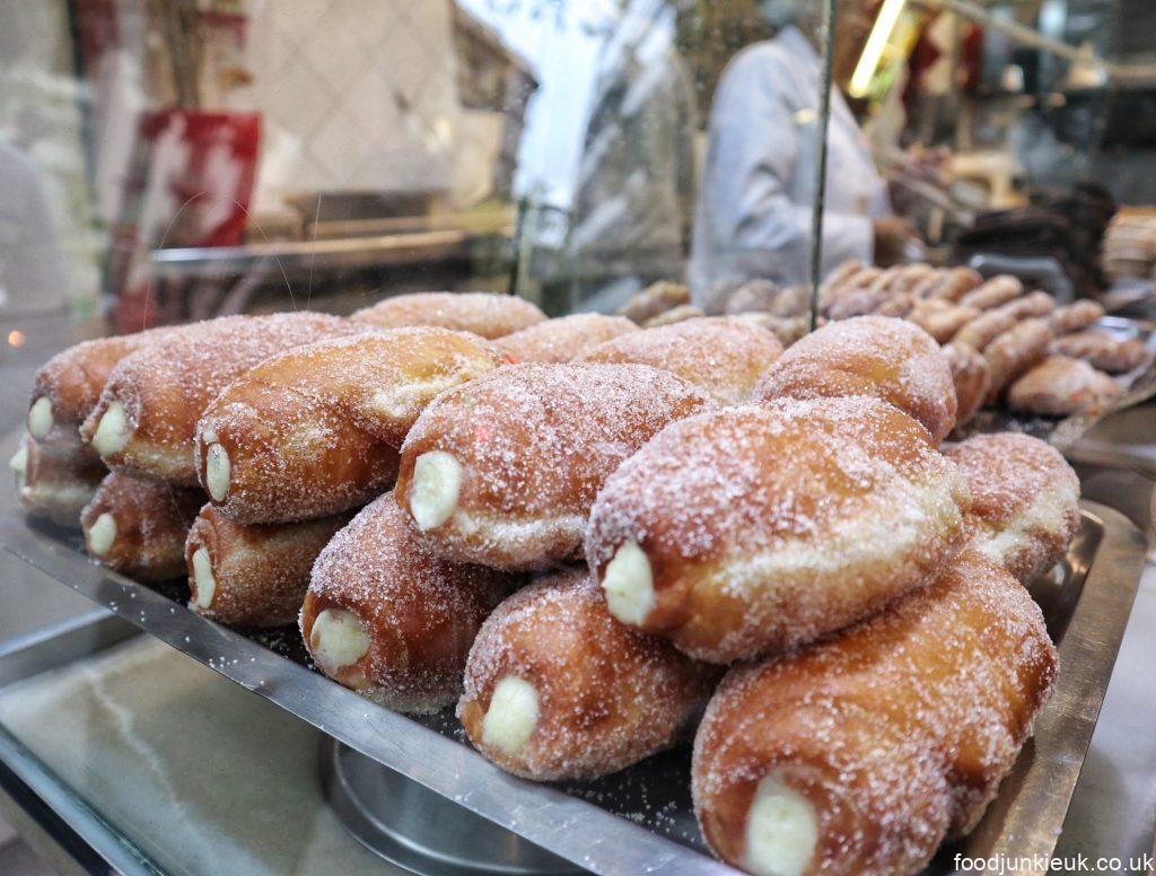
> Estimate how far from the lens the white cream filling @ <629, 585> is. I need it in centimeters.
37 centimeters.
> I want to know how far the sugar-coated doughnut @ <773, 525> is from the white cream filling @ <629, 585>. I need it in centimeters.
5 centimeters.
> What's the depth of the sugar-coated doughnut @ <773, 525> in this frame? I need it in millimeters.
357 millimeters.
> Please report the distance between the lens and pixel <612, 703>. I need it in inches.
15 inches.
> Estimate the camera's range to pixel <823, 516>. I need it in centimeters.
36 centimeters.
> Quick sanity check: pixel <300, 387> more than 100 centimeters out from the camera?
No.
